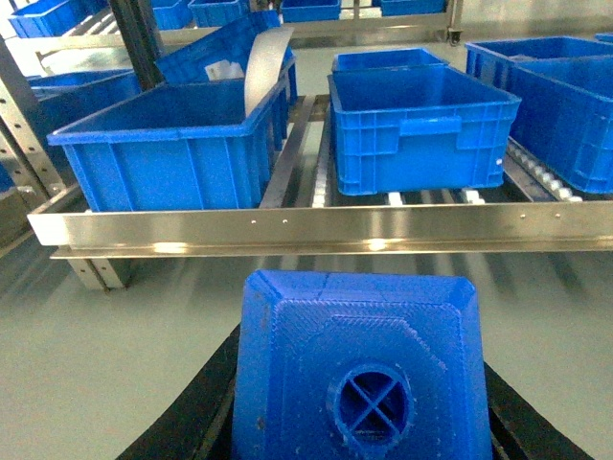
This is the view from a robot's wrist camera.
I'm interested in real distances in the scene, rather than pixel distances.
The segment joining the point at (592, 222) and the point at (76, 75) has a length of 167.8 centimetres.
Measured point to point, the point at (541, 243) and the point at (589, 164) are 16.4 centimetres apart.
Of the point at (440, 438) and the point at (467, 58), the more distant from the viewpoint is the point at (467, 58).
The vector from the point at (218, 436) to the point at (440, 438) has a length of 3.6 centimetres.
The camera's distance to the point at (541, 243) comes out to 68.9 centimetres.
The point at (589, 164) sits 68.1 centimetres from the camera.
From the viewpoint of this photo, the point at (218, 436) is 6.3 centimetres away.
